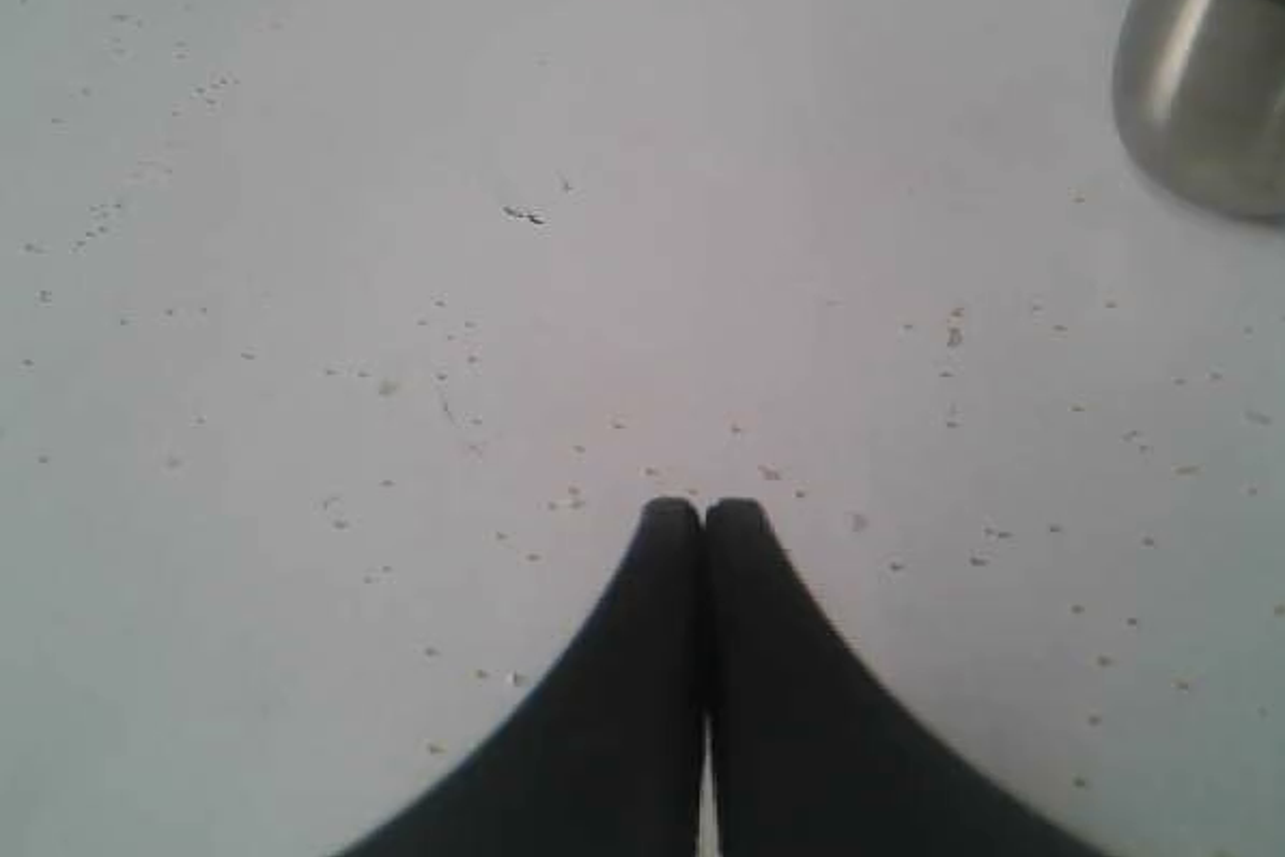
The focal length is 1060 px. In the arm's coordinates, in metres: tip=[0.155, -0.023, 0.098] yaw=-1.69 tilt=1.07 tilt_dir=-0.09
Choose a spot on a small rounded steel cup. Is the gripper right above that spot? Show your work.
Small rounded steel cup: at (1249, 31)
Where the gripper would land: (720, 844)
Offset right in the image ~ 0.125 m
Offset up in the image ~ 0.152 m
Image right, in the arm's axes = (cos(yaw), sin(yaw)) = (cos(-1.69), sin(-1.69)) = (-0.119, -0.993)
Image up, in the arm's axes = (-sin(yaw), cos(yaw)) = (0.993, -0.119)
Move = offset right * image right + offset up * image up = 0.125 * (-0.119, -0.993) + 0.152 * (0.993, -0.119) = (0.136, -0.142) m
Target = tip + move = (0.155, -0.023) + (0.136, -0.142) = (0.291, -0.165) m
Distance to move = sqrt(0.136**2 + (-0.142)**2) = 0.197 m
Lined up (within 0.02 m)? 0.197 >= 0.02, so no
